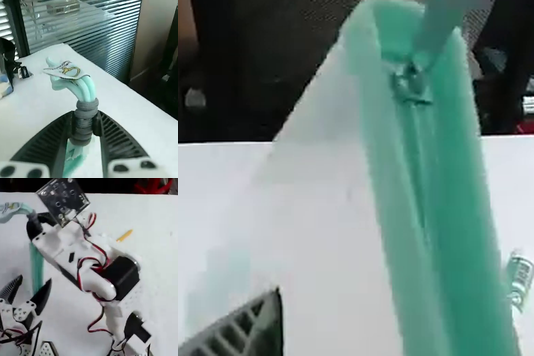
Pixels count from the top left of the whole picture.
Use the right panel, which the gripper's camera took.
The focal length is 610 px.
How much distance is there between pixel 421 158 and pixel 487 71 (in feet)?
2.53

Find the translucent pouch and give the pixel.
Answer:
(328,265)

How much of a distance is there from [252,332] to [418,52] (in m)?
0.07

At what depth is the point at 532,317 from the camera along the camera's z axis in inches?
15.92

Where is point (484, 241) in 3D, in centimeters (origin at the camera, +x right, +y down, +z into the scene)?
(2.8, 1.4, 13.6)

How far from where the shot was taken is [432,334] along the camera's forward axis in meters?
0.12

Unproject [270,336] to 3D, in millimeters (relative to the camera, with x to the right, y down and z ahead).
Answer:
(-18, 33, 127)

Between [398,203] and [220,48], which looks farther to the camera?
[220,48]

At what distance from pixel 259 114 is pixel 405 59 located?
2.290 ft

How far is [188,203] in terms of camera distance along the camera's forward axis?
470mm

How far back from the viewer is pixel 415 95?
145 mm

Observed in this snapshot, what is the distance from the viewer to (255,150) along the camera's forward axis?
1.755 ft

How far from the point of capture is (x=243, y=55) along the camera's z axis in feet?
2.56

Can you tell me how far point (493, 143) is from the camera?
573mm

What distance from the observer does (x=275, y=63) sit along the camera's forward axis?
2.585ft

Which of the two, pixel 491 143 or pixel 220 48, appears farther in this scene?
pixel 220 48

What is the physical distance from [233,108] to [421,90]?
707 millimetres
